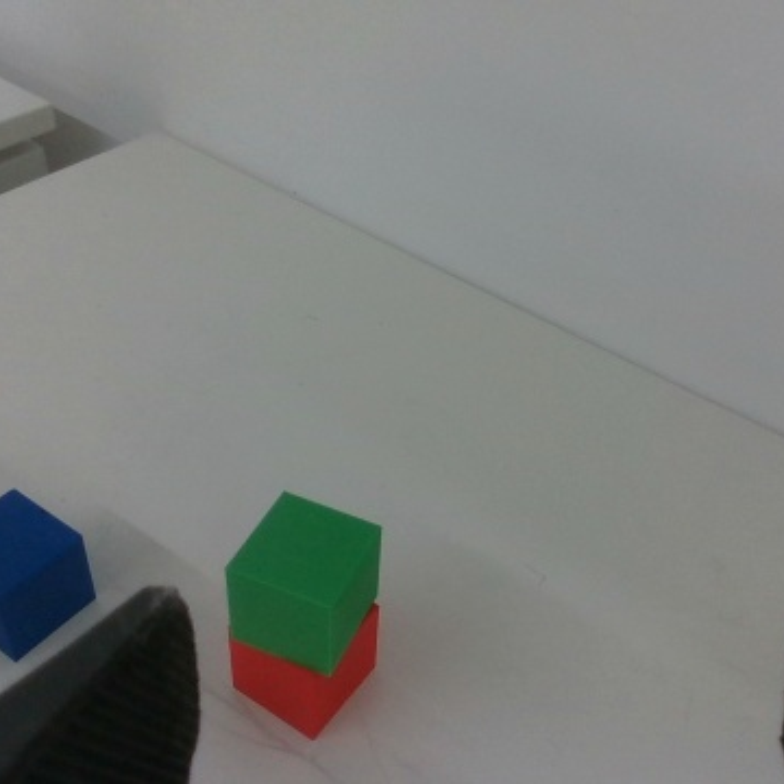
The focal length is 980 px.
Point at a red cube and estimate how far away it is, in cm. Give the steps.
Position in the image: (303, 695)
Opposite edges: (245, 693), (376, 663)
Size in pixels = √((376 - 245)² + (693 - 663)²) = 134 px
True size ≈ 6.5 cm
Depth = focal length × true size / size in pixels = 980 × 6.5 / 134 = 47.5 cm
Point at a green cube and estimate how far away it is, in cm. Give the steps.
Position in the image: (303, 567)
Opposite edges: (273, 654), (329, 508)
Size in pixels = √((329 - 273)² + (654 - 508)²) = 156 px
True size ≈ 6.9 cm
Depth = focal length × true size / size in pixels = 980 × 6.9 / 156 = 43.3 cm
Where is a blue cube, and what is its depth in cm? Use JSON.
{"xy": [7, 558], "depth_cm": 46.6}
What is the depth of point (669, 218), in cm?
62.6
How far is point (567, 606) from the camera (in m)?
0.537
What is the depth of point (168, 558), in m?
0.534
